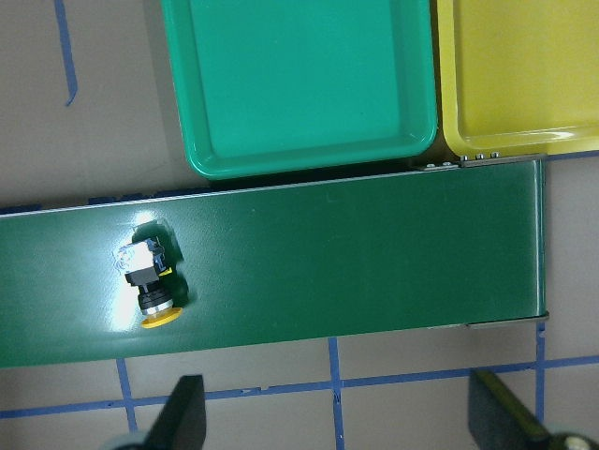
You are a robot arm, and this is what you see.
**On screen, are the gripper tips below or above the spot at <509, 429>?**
The gripper tips appear above the spot at <509, 429> in the image.

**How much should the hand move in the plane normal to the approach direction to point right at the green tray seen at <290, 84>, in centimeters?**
Move 2.4 cm left and 16.8 cm up.

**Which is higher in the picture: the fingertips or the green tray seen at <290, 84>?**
In the picture, the green tray seen at <290, 84> appears higher than the fingertips.

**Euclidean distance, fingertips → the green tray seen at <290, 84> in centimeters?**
My estimate: 35.1 cm.

